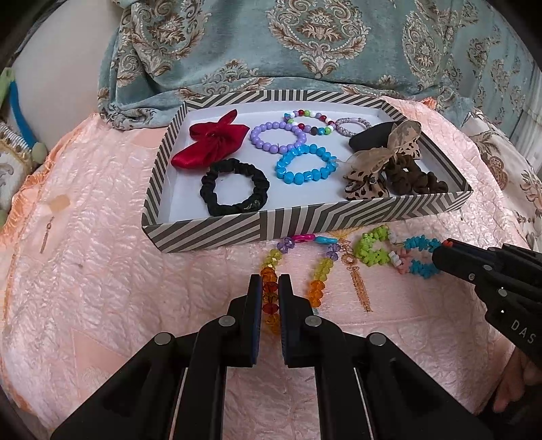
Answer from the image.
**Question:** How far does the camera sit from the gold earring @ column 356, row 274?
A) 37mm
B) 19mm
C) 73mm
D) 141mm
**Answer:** D

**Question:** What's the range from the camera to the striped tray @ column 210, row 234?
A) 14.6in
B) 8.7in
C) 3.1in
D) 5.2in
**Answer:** D

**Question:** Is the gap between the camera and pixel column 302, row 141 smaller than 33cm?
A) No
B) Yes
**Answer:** B

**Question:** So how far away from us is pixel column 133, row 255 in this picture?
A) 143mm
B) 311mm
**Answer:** A

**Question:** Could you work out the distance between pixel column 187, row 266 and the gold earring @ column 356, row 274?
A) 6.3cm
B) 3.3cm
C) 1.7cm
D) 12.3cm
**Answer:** D

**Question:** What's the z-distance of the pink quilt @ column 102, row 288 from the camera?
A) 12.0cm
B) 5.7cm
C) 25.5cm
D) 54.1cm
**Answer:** A

